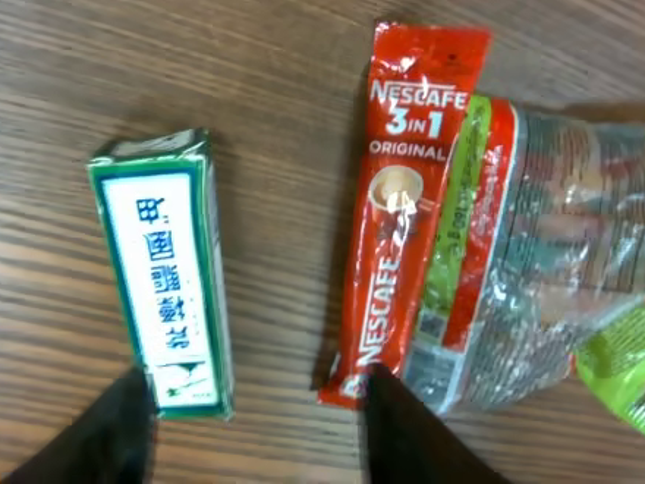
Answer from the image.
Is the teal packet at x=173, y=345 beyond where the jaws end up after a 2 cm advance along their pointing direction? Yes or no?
yes

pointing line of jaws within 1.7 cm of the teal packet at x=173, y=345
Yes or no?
no

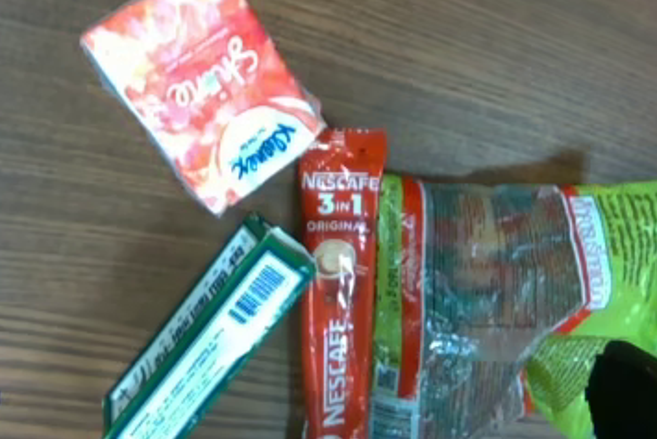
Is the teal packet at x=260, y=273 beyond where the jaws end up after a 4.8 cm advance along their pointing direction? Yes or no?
yes

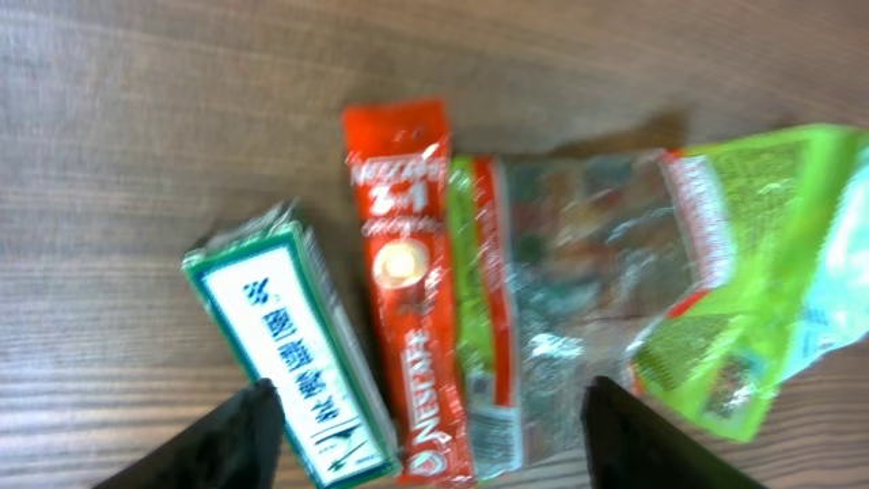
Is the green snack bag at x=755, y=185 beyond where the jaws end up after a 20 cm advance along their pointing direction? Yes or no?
no

